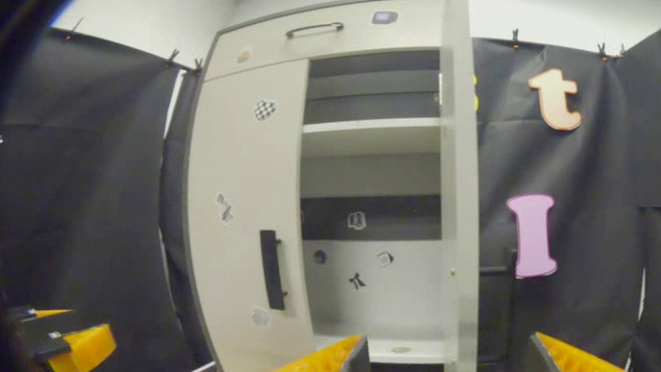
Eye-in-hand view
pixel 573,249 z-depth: 78.1cm.
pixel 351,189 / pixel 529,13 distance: 119.9cm.
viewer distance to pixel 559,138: 84.9cm.
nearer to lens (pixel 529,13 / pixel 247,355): Pixel 247,355.
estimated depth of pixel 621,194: 73.0cm.
